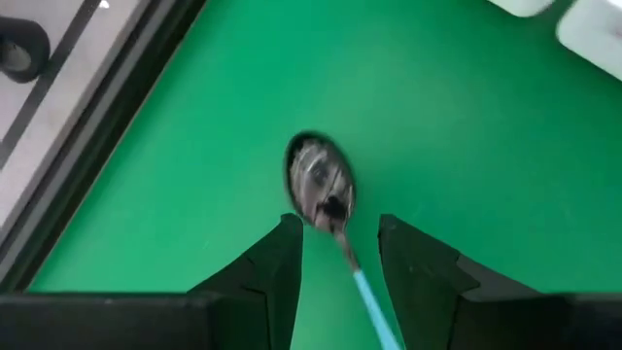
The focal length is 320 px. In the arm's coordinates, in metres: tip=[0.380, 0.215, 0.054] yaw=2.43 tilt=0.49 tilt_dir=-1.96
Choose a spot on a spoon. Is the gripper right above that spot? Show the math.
Spoon: pixel (329, 215)
Going straight down, the gripper lands at: (350, 227)
Error right in the picture ≈ -0.010 m
Error up in the picture ≈ 0.006 m
Picture right, in the arm's axes = (cos(yaw), sin(yaw)) = (cos(2.43), sin(2.43)) = (-0.757, 0.653)
Picture up, in the arm's axes = (-sin(yaw), cos(yaw)) = (-0.653, -0.757)
Move = error right · picture right + error up · picture up = -0.010 · (-0.757, 0.653) + 0.006 · (-0.653, -0.757) = (0.004, -0.011) m
Goal = tip + move = (0.380, 0.215) + (0.004, -0.011) = (0.384, 0.204) m
Length of the move = √(0.004² + (-0.011)²) = 0.012 m
Lined up (within 0.02 m)? 0.012 < 0.02, so yes
